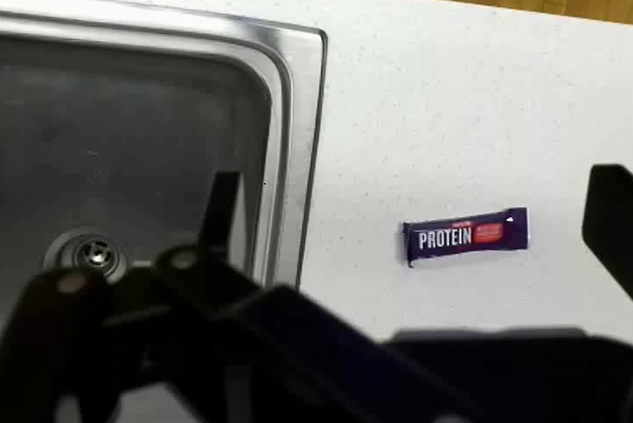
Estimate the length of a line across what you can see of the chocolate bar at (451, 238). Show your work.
Physical size: about 14.0 cm
Opposite edges: (403, 245), (527, 228)
Size in the image = sqrt((527 - 403)^2 + (245 - 228)^2) = 125 px
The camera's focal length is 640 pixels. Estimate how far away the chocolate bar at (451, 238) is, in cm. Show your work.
Distance from the camera = focal length * physical size / size in the image = 640 * 14.0 / 125 = 71.7 cm
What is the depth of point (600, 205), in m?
0.152
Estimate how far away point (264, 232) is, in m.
0.655
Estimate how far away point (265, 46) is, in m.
0.613
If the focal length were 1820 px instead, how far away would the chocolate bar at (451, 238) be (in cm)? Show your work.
Distance from the camera = focal length * physical size / size in the image = 1820 * 14.0 / 125 = 203.8 cm
